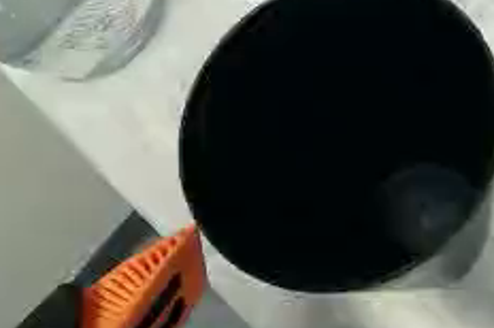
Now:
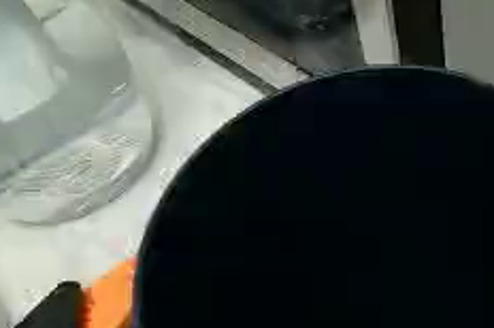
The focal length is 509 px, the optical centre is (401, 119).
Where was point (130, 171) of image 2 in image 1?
[149, 17]
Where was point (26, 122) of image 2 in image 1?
out of view
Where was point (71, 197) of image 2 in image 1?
[103, 52]
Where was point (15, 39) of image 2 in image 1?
out of view
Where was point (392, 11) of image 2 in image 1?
out of view
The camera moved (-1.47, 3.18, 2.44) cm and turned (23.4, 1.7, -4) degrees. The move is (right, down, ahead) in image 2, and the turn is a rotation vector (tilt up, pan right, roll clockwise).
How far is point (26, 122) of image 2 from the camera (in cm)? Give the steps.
Match in image 1: out of view, so can't triangulate
Depth ≈ 26.5 cm
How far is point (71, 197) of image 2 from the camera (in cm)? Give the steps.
Match in image 1: (103, 52)
Lens distortion: small
Without the rotation = (103, 52) rotated by (-23.4, -1.7, 4) degrees = (73, 242)
Shift in y = 242 − 197 = 45 px
Pixels from centre = 242 − 119 = 123 px
Depth = (focal length × move down − pixels from centre × move ahead) ÷ shift = (509 × 3.18 − 123 × 2.44) ÷ 45 = (1618.62 − 300.12) ÷ 45 = 1318.5 ÷ 45 = 29.3 cm
